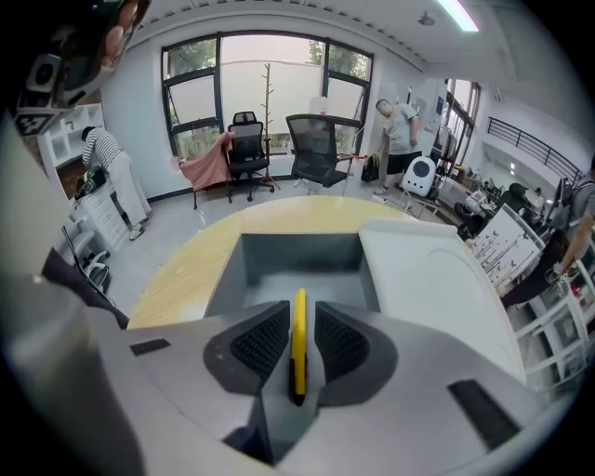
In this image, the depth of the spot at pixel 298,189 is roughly 2.23 meters.
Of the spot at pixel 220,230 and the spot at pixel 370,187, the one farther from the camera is the spot at pixel 370,187.
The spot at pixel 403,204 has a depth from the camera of 1.89 meters.
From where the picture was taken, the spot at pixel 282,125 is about 2.11 meters away.
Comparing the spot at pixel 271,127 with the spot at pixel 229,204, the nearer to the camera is the spot at pixel 229,204.
